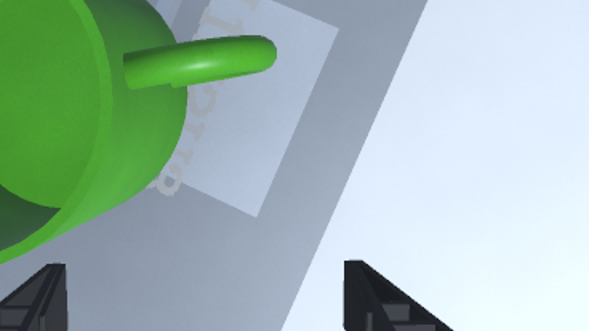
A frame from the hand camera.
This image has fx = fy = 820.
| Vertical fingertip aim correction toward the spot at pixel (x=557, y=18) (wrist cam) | up |
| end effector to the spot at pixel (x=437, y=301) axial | 9.2 centimetres |
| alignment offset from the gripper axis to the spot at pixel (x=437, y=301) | 7.7 centimetres to the right / 4.5 centimetres down |
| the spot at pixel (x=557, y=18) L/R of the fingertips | right |
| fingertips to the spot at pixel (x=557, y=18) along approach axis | 10.1 centimetres |
